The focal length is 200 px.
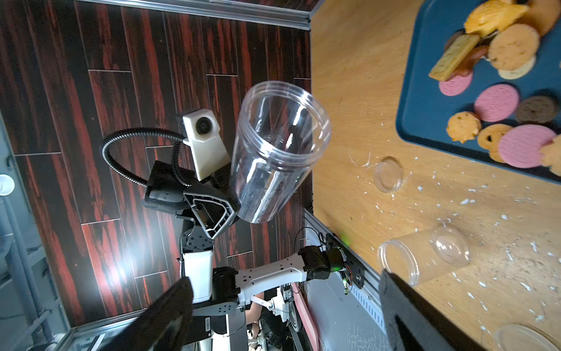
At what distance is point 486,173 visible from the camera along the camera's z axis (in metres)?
0.27

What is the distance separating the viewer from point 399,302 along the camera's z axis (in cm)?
8.1

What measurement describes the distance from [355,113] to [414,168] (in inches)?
8.29

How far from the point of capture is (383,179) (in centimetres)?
45.1

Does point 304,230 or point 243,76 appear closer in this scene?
point 243,76

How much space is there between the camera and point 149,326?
0.07m

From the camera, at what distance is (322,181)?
29.10 inches

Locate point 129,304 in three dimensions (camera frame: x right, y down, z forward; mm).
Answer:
(-609, 476, 769)

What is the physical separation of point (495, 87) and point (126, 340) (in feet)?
1.31

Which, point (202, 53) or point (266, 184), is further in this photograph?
point (202, 53)

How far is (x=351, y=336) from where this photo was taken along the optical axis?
63.8 cm

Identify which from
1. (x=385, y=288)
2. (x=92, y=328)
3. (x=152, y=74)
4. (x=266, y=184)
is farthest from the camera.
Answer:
(x=92, y=328)

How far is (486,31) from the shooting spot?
0.799 feet

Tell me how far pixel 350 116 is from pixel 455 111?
0.26 meters

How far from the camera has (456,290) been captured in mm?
325

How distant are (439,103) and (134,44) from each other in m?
0.85

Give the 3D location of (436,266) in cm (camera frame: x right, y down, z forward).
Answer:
(21.8, 12.4, 28.1)
